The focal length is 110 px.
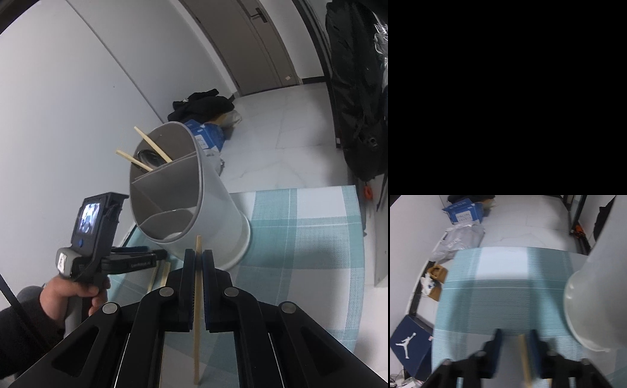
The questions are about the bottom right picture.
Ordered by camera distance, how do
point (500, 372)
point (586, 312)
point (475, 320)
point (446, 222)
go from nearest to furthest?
1. point (586, 312)
2. point (500, 372)
3. point (475, 320)
4. point (446, 222)

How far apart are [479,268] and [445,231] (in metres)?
1.063

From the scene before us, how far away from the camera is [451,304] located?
14.8 cm

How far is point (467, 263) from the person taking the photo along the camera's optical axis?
6.93 inches

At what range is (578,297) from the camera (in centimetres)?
9.5

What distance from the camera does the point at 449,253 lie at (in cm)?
68.8

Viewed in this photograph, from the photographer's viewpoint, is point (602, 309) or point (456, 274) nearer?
point (602, 309)

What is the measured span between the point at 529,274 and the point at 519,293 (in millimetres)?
35

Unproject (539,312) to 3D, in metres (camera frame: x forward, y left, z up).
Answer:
(0.133, -0.039, -0.026)

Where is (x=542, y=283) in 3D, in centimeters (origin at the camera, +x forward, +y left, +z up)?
(14.9, -4.6, 1.1)

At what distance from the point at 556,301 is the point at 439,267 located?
2.567 feet

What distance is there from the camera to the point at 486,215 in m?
1.087

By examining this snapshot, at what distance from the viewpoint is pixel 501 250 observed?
18.0cm

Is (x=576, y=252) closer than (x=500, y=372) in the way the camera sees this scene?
No

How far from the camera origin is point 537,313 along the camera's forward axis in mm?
133

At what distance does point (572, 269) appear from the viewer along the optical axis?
15.5cm

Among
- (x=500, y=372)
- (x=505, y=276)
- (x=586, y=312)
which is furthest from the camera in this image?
(x=505, y=276)

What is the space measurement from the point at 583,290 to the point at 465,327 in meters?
0.142

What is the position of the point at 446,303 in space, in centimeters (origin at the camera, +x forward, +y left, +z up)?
(14.9, 9.4, -1.6)

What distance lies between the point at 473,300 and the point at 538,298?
86mm

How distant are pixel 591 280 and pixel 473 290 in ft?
0.465

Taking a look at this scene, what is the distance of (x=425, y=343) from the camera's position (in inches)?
15.37

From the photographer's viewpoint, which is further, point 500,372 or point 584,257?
point 584,257
